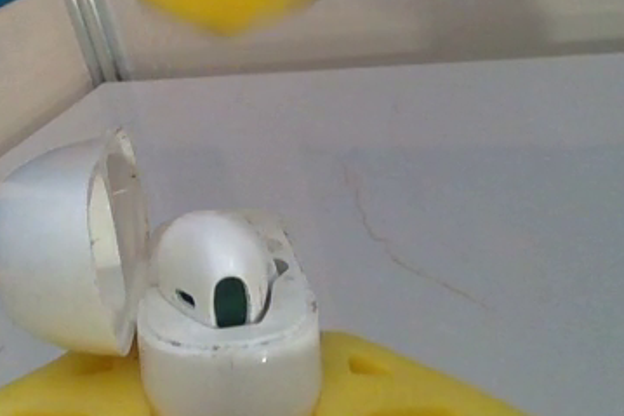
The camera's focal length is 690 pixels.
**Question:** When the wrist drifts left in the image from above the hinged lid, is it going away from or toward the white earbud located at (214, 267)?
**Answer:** away from

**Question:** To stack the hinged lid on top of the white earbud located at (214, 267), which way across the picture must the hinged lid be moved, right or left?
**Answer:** right

